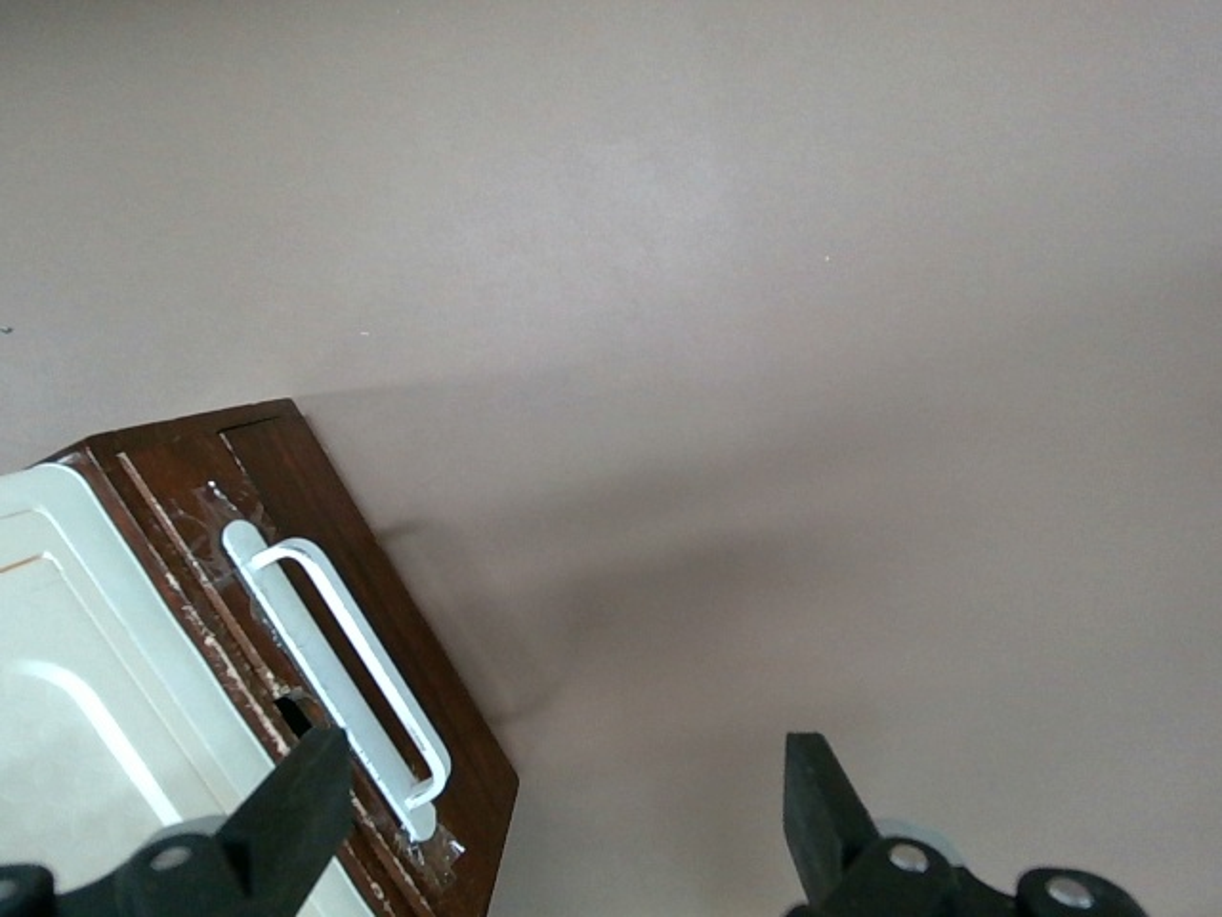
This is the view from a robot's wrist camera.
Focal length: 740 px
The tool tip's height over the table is 393 millimeters.
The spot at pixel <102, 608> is 247 millimeters above the table.
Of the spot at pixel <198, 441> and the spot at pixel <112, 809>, the spot at pixel <198, 441> is lower.
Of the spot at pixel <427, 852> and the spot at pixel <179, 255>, the spot at pixel <179, 255> is lower.
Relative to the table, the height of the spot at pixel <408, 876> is 201 millimeters.
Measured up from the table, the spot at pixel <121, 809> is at 272 millimeters.
